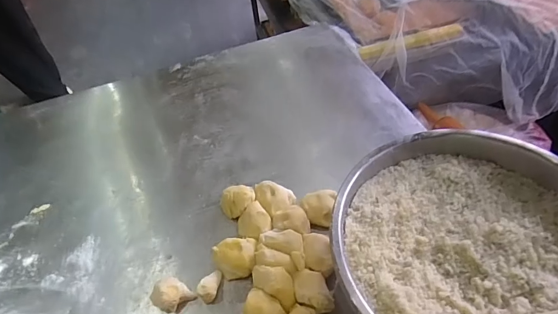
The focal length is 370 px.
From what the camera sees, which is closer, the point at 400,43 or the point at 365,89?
the point at 365,89

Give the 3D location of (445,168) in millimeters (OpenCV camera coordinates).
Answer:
(203, 14, 455)

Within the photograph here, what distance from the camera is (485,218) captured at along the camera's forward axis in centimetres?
42.6

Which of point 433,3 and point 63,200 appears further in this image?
point 433,3

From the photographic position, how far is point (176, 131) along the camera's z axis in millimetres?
670

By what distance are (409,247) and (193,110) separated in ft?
1.522

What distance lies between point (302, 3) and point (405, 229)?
0.799 meters

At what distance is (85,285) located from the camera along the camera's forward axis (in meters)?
0.490

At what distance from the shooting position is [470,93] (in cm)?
96.5

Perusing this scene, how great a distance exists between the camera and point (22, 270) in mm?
510

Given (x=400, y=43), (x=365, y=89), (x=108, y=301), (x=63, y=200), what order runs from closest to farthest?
(x=108, y=301), (x=63, y=200), (x=365, y=89), (x=400, y=43)

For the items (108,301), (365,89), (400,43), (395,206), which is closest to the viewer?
(395,206)

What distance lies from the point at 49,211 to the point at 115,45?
2.123 m

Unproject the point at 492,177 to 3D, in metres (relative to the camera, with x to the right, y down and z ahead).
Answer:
(0.260, 0.024, 0.455)

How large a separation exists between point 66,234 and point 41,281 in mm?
72

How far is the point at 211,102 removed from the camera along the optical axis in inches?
28.15

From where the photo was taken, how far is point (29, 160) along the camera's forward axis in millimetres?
665

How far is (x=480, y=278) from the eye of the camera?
378 mm

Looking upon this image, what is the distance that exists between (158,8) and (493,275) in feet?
8.855

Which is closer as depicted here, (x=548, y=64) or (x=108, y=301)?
(x=108, y=301)

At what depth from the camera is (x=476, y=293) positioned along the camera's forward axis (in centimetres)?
36.9

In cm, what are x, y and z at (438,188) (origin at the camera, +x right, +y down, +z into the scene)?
(19.1, 3.8, 44.9)

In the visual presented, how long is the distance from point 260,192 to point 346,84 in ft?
1.000
